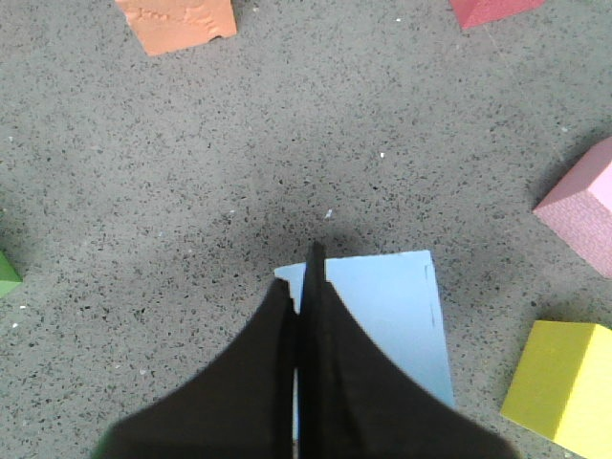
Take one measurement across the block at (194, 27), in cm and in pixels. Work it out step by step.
Actual size: about 6.6 cm
Edges: (131, 27), (235, 27)
Apparent size = 235 - 131 = 104 px
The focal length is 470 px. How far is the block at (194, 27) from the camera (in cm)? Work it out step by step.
Depth = focal length * actual size / apparent size = 470 * 6.6 / 104 = 29.8 cm
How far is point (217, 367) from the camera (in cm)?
7.7
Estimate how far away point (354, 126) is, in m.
0.311
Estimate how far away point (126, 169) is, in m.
0.303
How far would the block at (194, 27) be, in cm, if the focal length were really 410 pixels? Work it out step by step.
Depth = focal length * actual size / apparent size = 410 * 6.6 / 104 = 26.0 cm
